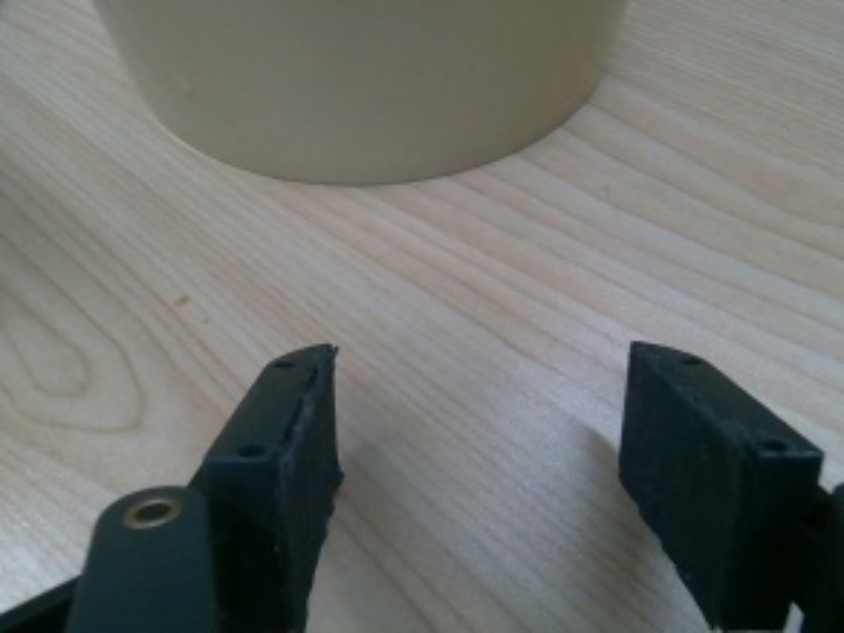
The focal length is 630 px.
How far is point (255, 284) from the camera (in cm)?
13.0
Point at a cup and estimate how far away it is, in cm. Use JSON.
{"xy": [319, 91], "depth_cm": 12.2}
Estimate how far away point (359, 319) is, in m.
0.13
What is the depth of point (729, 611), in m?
0.07
